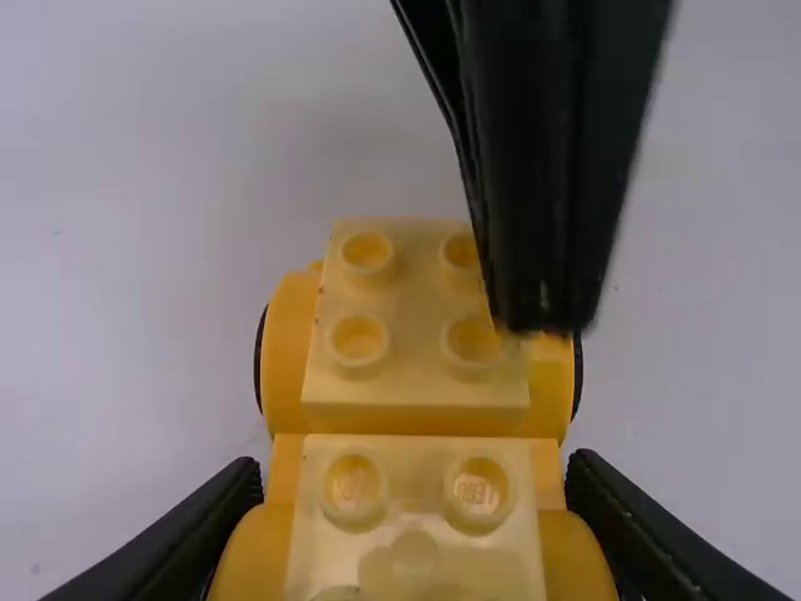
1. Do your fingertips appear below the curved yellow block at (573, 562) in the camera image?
no
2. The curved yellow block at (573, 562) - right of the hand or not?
yes
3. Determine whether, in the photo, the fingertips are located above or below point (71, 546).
above
